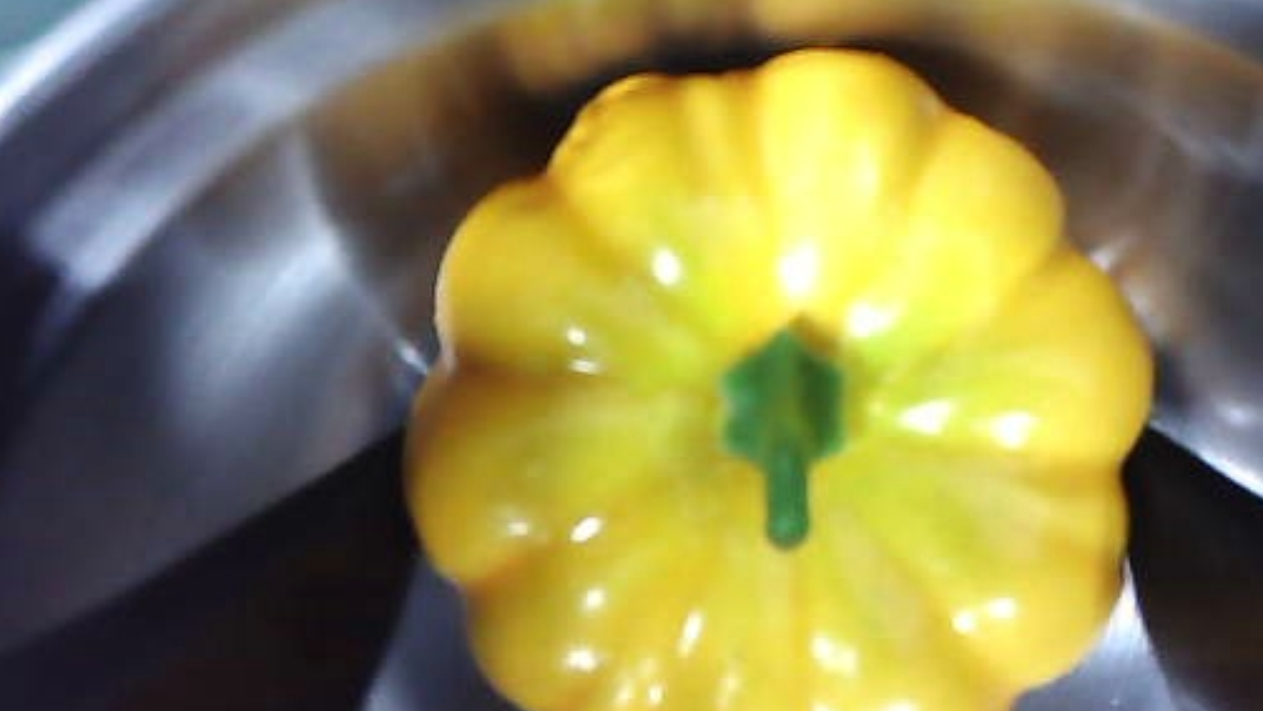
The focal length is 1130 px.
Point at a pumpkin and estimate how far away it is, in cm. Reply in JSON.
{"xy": [779, 418], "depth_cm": 9.7}
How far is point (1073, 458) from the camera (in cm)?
10.3
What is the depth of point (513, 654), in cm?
9.9
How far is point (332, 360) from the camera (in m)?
0.128
